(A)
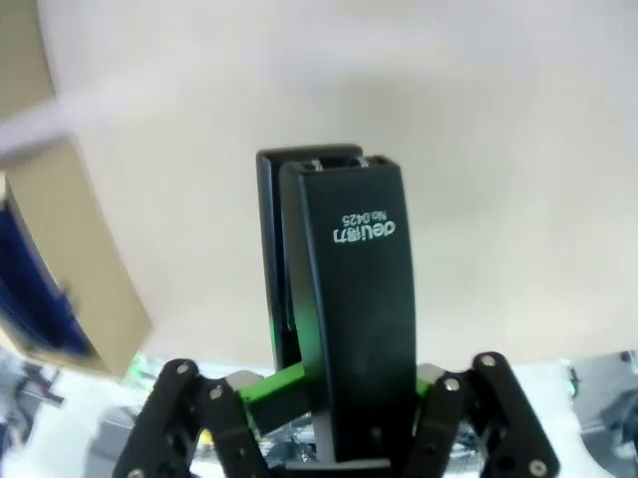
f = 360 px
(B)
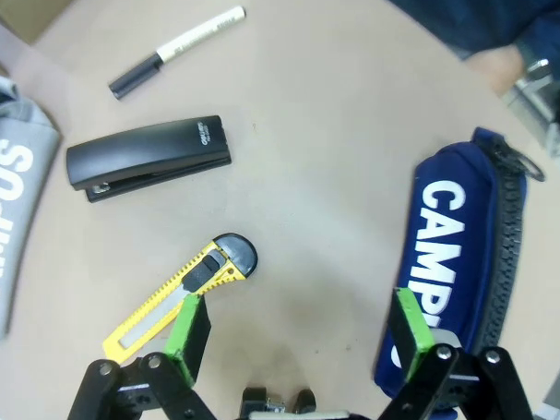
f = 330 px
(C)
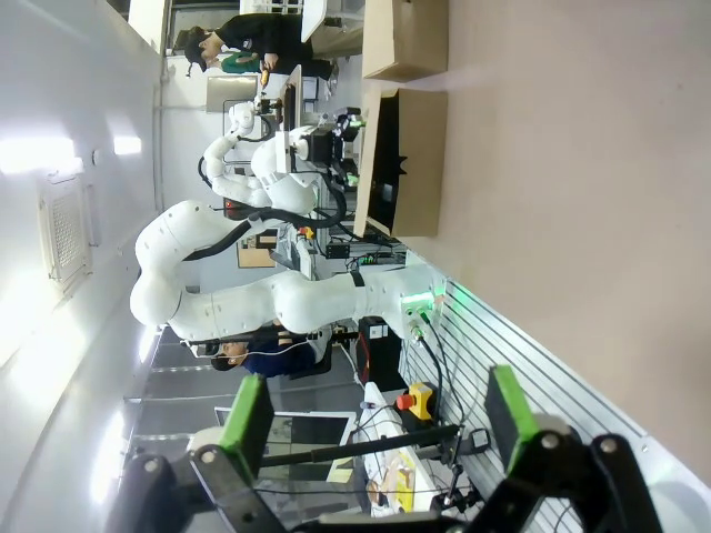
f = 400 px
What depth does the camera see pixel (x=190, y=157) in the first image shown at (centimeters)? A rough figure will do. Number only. 25
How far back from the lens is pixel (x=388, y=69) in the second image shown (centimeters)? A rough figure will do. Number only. 28
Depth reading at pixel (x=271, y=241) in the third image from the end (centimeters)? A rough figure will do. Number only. 14
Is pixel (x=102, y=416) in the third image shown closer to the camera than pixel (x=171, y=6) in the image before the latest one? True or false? False.
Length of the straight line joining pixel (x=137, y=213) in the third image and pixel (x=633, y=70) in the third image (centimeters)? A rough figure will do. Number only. 494
